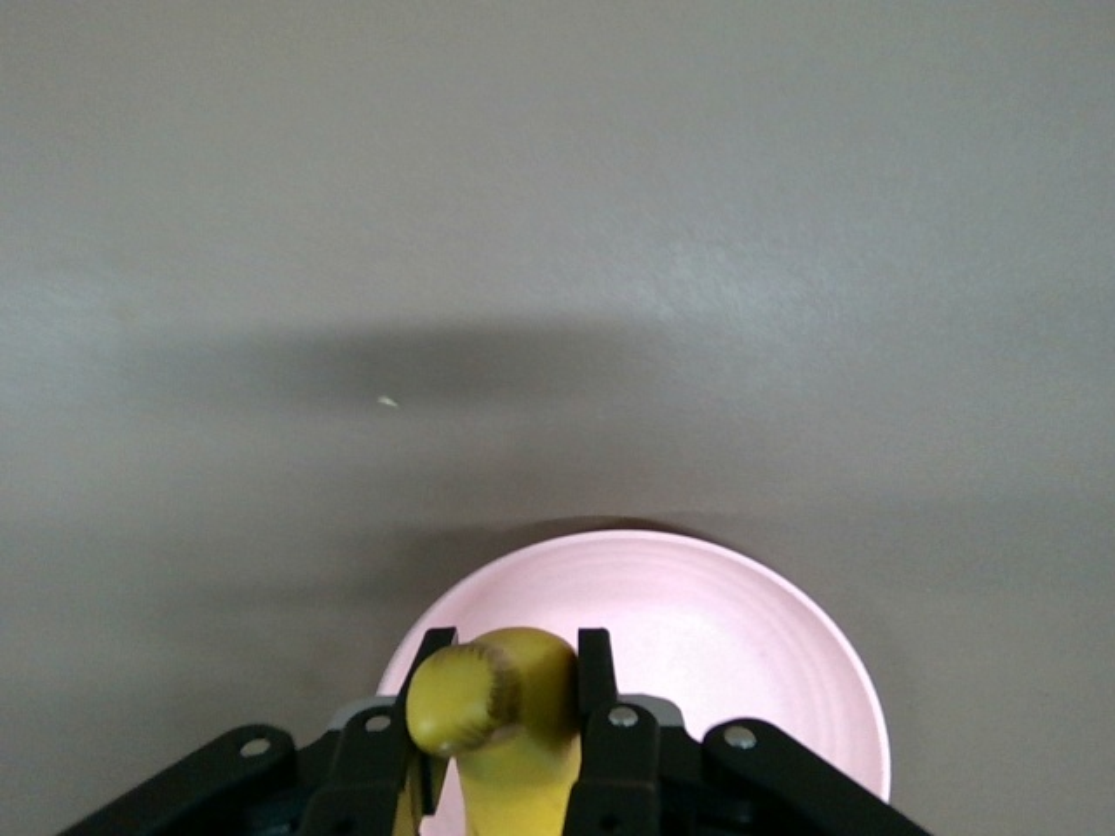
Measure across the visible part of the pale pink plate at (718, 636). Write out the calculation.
True size ≈ 16.3 cm
Edges: (443, 595), (871, 686)
Apparent size = √((871 - 443)² + (686 - 595)²) = 438 px
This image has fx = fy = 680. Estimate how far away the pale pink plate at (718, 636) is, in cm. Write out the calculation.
Distance from the camera = focal length × true size / apparent size = 680 × 16.3 / 438 = 25.3 cm
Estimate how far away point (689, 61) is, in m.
0.247
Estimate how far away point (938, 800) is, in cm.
27.8
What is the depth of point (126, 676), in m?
0.288
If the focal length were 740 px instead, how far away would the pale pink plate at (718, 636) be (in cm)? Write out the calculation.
Distance from the camera = focal length × true size / apparent size = 740 × 16.3 / 438 = 27.5 cm
